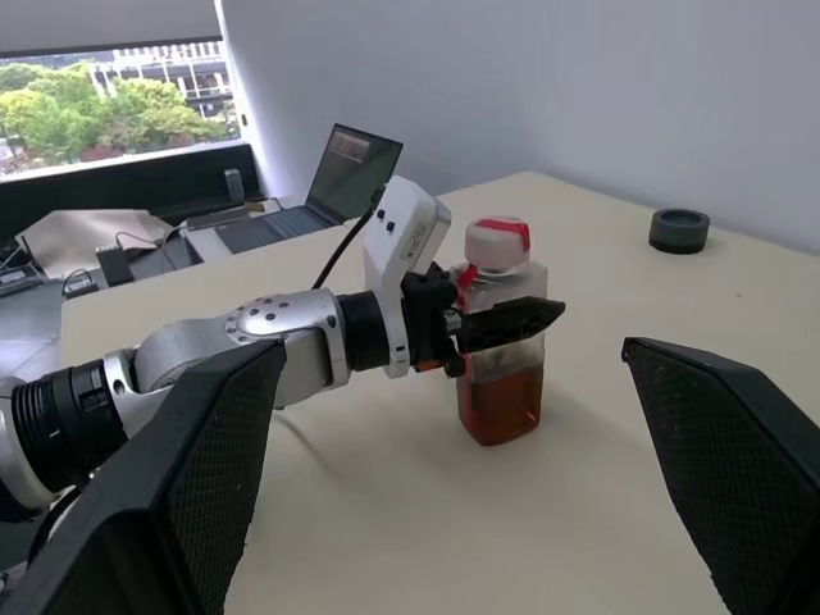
the bottle at (502, 383) depth: 33.5cm
the cap at (496, 242) est. width: 3.9cm
